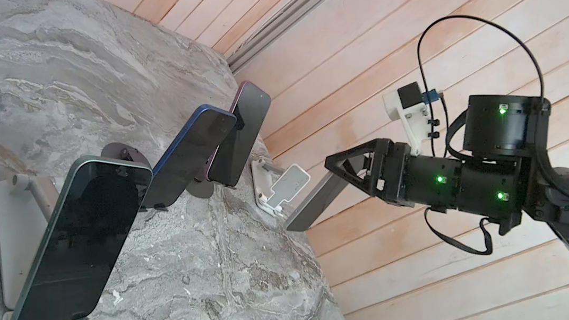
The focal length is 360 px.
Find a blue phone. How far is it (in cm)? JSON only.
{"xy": [201, 135], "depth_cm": 40.2}
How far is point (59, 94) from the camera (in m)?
0.44
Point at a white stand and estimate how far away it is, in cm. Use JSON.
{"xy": [279, 183], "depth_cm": 68.5}
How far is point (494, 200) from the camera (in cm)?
38.6
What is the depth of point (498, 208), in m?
0.39
